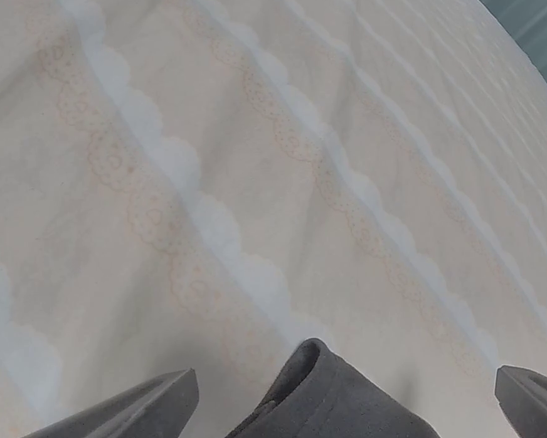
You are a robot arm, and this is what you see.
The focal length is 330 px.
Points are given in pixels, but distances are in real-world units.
the point at (184,112) ↔ the point at (379,120) distance	12.3 centimetres
depth order the point at (340,104) vs the point at (391,256) - farther	the point at (340,104)
measured depth of the point at (379,120)	19.7 centimetres
distance between the point at (391,256) and the point at (437,195)	6.8 centimetres
closer to camera (the point at (204,27) vs the point at (184,112))	the point at (184,112)
measured depth of the point at (298,83)	17.6 centimetres
3D dist the point at (204,27) to the point at (298,83)	6.1 centimetres
